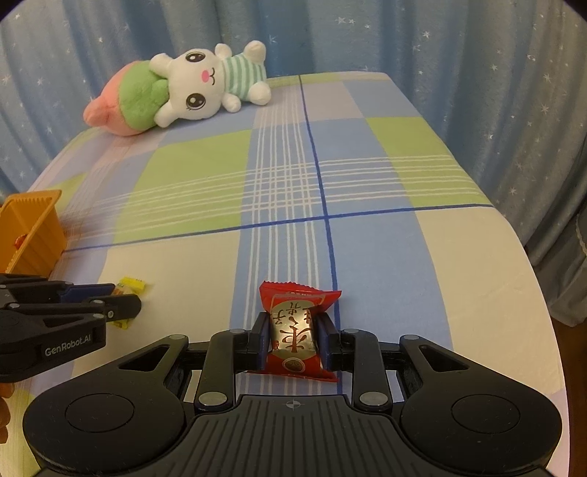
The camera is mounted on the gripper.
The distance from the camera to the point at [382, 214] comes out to 9 in.
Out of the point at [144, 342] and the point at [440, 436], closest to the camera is the point at [440, 436].
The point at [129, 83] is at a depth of 12 in.
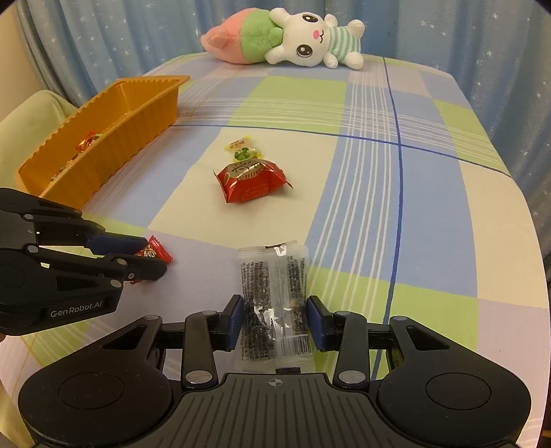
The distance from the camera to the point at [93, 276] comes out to 4 in.
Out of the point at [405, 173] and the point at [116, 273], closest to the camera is the point at [116, 273].
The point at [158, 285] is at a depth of 8 in.
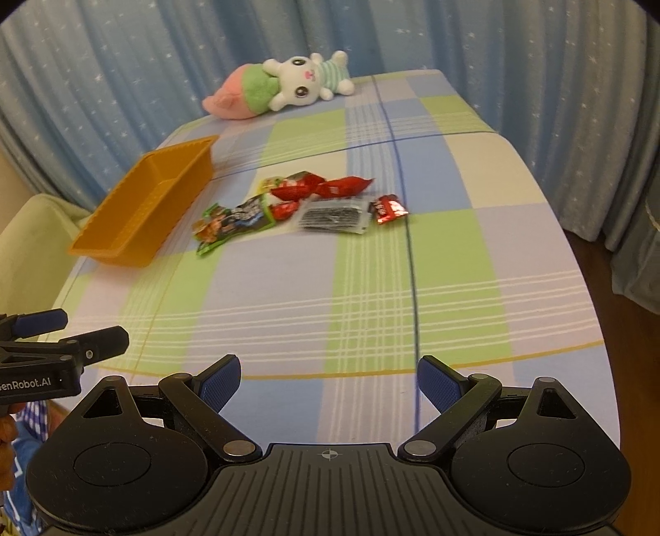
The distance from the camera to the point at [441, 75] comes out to 23 in.
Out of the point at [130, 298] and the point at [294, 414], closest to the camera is the point at [294, 414].
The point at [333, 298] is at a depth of 11 in.
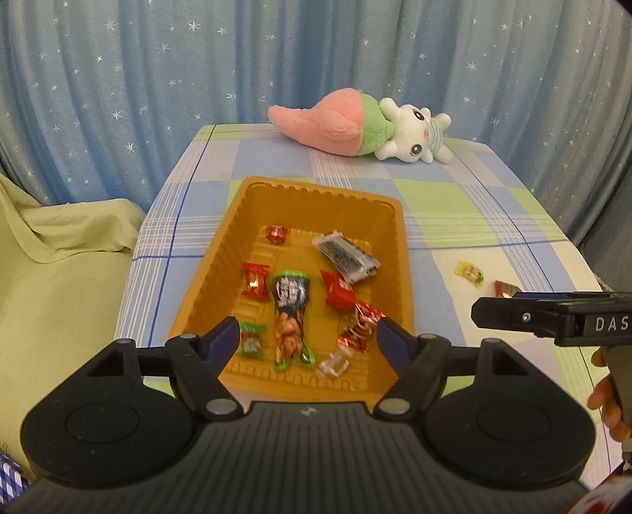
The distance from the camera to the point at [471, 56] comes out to 23 in.
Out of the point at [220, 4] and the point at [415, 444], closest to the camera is the point at [415, 444].
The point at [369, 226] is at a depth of 16 in.
